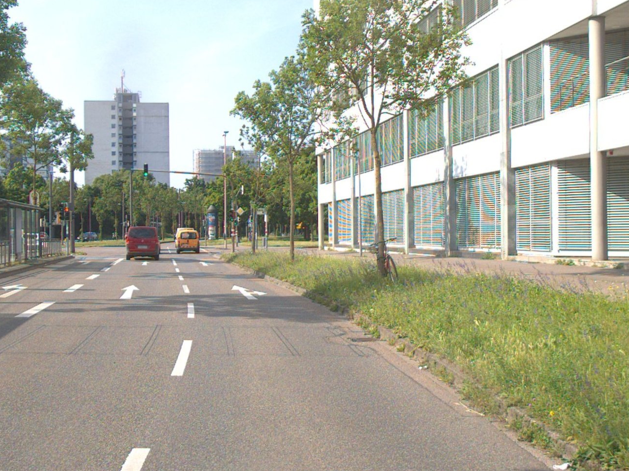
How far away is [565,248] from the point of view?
78.6 ft

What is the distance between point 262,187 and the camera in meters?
45.1

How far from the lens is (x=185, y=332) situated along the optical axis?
40.6 ft

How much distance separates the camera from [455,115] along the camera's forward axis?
32132 mm

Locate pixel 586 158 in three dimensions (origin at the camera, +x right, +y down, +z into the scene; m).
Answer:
(8.06, -2.17, 23.93)

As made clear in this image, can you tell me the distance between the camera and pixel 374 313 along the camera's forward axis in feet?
43.8

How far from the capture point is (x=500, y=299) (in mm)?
12303

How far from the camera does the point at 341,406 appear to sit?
7213 mm

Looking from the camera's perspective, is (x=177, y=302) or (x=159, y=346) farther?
(x=177, y=302)

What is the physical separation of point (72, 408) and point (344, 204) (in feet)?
149

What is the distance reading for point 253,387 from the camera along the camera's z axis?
26.0 feet

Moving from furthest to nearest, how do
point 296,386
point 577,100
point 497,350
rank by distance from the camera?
point 577,100 > point 296,386 > point 497,350

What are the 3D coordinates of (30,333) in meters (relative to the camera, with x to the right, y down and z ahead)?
(-4.34, 1.44, 11.82)

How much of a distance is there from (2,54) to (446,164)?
19214 mm

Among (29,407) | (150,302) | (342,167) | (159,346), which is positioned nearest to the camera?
(29,407)

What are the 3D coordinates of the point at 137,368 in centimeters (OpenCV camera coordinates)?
(-205, 147, 898)

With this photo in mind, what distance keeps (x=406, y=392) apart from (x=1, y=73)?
46.0 feet

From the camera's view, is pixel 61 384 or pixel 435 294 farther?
pixel 435 294

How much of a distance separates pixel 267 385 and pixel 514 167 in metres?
20.5

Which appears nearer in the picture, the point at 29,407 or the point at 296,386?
the point at 29,407

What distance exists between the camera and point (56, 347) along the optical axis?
34.3 feet

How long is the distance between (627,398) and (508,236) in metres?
21.2

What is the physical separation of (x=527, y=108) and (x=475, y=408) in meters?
20.3
